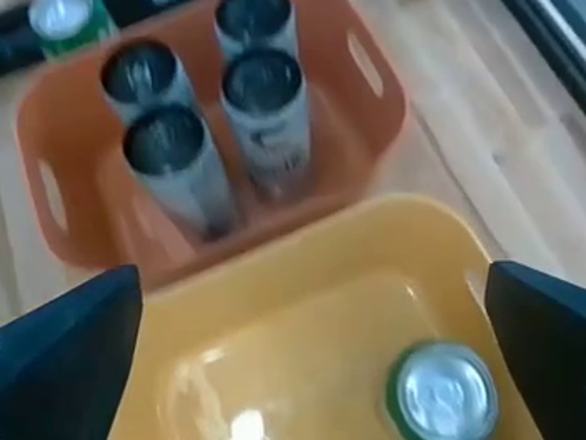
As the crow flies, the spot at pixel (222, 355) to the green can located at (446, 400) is 0.196 meters.
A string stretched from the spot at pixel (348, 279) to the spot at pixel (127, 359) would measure 0.356 meters.
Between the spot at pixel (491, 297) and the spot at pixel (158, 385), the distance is 0.371 meters.
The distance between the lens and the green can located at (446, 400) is 0.308 meters.
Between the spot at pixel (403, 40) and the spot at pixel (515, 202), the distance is 0.194 meters.
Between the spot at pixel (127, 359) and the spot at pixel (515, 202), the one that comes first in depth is the spot at pixel (127, 359).
